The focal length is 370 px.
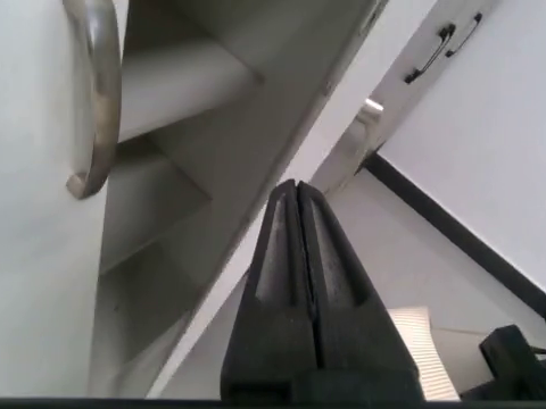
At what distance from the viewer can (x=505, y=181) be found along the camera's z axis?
1186mm

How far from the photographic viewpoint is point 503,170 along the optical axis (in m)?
1.18

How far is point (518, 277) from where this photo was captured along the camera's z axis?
49.04 inches

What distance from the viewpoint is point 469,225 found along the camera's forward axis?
1.29 m

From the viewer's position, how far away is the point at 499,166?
46.27 inches
